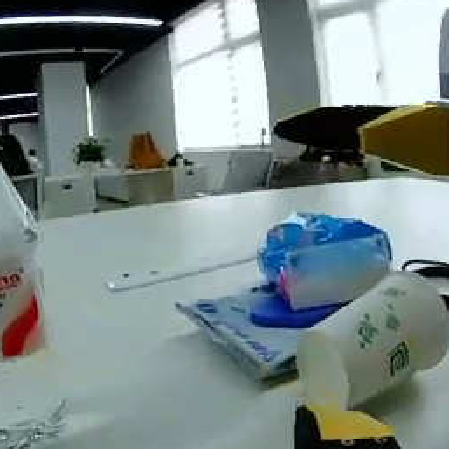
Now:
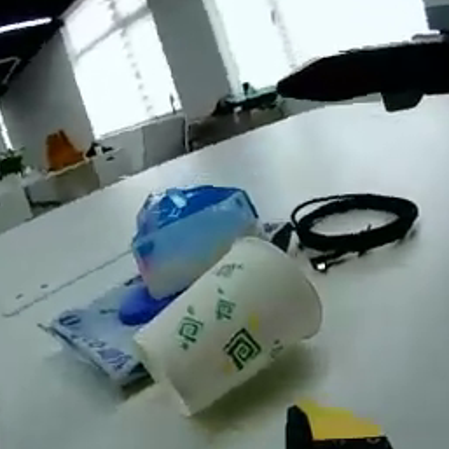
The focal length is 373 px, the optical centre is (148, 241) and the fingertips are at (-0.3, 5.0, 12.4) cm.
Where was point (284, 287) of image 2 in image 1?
[434, 317]
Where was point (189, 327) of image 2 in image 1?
[366, 330]
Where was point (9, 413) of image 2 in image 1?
[135, 382]
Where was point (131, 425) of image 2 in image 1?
[274, 414]
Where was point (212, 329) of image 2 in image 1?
[383, 336]
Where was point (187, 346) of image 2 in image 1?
[364, 346]
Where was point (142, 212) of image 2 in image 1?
[281, 228]
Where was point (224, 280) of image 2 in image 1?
[392, 299]
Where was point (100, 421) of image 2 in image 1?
[239, 405]
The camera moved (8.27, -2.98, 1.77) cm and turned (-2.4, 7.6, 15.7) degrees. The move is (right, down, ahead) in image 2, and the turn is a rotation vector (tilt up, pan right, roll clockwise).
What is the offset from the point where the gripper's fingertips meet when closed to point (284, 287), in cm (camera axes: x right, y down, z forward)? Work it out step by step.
In image 1: (434, 317)
Lens distortion: too large to triangulate
Estimated depth ≈ 17.3 cm
Right of the camera ≈ 6.7 cm
Down from the camera ≈ 2.2 cm
Offset = (right, down, depth) − fingertips = (6.7, 2.2, 17.3) − (-0.3, 5.0, 12.4) = (7.0, -2.8, 4.9) cm
Between the fingers? no
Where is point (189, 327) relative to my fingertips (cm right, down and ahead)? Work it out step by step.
In image 1: (366, 330)
Lens distortion: too large to triangulate
Estimated depth ≈ 17.0 cm
Right of the camera = (x − centre x) × depth ÷ focal length = (189 − 148) × 17.0 ÷ 373 = 1.9 cm
Down from the camera = (y − centre y) × depth ÷ focal length = (327 − 241) × 17.0 ÷ 373 = 3.9 cm
Offset = (right, down, depth) − fingertips = (1.9, 3.9, 17.0) − (-0.3, 5.0, 12.4) = (2.2, -1.1, 4.6) cm
Between the fingers? no
